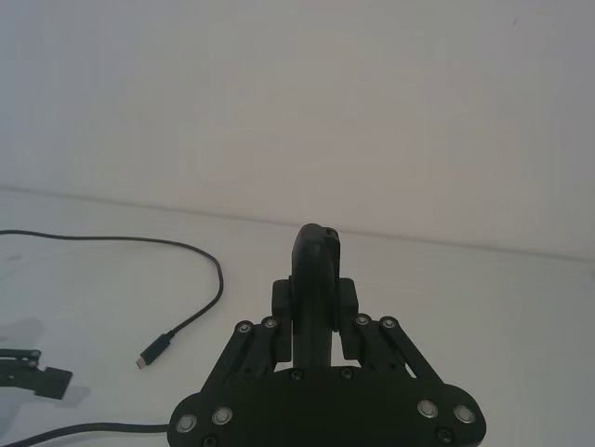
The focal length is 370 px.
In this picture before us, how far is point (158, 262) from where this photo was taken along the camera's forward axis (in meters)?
0.418

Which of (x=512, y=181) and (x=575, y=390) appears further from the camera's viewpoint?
(x=512, y=181)

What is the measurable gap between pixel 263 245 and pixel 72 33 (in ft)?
1.562

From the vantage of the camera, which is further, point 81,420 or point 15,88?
point 15,88

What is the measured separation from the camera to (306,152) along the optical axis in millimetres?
559

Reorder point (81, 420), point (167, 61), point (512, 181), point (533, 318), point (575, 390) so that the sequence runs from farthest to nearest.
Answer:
point (167, 61)
point (512, 181)
point (533, 318)
point (575, 390)
point (81, 420)

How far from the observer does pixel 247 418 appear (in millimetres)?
98

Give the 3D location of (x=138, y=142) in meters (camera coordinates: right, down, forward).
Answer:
(-0.280, -0.141, 0.635)

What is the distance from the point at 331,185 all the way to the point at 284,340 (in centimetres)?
44.0

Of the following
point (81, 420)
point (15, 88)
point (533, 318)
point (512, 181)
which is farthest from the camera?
point (15, 88)

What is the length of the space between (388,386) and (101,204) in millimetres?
679

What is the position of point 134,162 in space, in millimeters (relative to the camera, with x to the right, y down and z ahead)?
(-298, -110, 657)

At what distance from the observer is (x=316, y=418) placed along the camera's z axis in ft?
0.321

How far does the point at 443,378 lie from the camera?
0.297 m

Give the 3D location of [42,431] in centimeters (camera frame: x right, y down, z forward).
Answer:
(-17.6, 14.2, 24.8)

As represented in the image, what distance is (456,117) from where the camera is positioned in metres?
0.481

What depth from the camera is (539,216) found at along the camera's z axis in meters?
0.499

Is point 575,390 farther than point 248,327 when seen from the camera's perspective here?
Yes

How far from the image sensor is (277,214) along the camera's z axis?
623 millimetres

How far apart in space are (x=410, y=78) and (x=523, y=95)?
0.457 feet

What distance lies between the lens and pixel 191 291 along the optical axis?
370 mm

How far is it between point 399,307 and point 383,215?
234mm

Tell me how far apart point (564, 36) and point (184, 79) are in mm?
502
